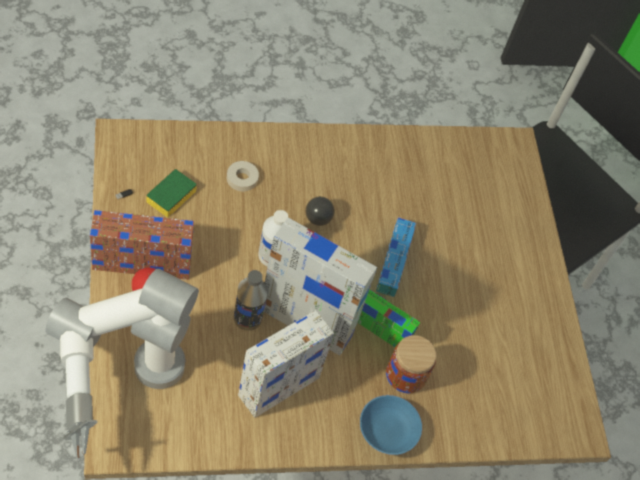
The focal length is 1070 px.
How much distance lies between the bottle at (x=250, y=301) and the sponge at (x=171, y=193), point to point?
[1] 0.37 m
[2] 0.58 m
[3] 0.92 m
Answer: 1
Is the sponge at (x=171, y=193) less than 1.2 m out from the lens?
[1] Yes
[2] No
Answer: 2
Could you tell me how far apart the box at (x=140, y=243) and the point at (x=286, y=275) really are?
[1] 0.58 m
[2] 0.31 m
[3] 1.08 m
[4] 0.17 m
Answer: 2
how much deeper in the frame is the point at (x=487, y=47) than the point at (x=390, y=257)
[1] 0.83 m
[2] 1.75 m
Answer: 2
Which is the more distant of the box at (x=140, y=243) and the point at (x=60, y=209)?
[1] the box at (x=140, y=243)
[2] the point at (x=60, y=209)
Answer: 2
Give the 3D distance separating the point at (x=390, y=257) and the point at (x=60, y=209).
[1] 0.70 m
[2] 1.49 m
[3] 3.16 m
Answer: 2
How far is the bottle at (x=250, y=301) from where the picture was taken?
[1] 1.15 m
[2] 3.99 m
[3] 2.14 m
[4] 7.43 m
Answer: 3
